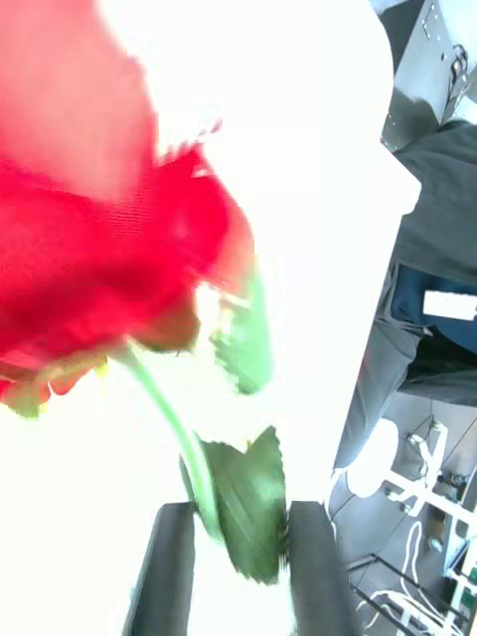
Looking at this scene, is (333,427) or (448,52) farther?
(448,52)

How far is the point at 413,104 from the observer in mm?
1446

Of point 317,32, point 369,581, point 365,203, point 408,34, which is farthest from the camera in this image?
point 369,581

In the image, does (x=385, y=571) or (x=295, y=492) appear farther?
(x=385, y=571)

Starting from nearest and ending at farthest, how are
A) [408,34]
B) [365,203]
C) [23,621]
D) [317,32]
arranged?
[365,203] → [23,621] → [317,32] → [408,34]

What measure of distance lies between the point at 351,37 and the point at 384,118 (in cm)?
8.4

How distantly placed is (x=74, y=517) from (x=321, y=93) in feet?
1.15

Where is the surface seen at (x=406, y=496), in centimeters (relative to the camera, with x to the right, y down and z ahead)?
(122.4, 125.1, 273.3)

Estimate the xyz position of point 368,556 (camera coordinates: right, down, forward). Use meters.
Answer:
(0.891, 1.573, 2.558)

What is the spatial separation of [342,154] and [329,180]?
0.59 inches

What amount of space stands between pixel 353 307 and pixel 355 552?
273.4 centimetres

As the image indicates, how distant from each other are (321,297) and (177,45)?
0.17 meters

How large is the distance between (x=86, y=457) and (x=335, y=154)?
0.21 meters

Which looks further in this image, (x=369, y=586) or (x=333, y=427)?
(x=369, y=586)

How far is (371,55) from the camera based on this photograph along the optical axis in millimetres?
338

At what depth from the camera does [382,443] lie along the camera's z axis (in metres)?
2.20

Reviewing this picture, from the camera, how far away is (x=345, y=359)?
20.9cm

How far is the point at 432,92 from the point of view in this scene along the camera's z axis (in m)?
1.51

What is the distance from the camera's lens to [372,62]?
0.34 metres

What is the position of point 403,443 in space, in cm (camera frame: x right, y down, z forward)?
(114.3, 83.4, 260.3)

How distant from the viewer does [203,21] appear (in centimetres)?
23.0

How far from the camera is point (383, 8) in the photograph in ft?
4.93

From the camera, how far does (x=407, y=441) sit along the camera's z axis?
2.65 m
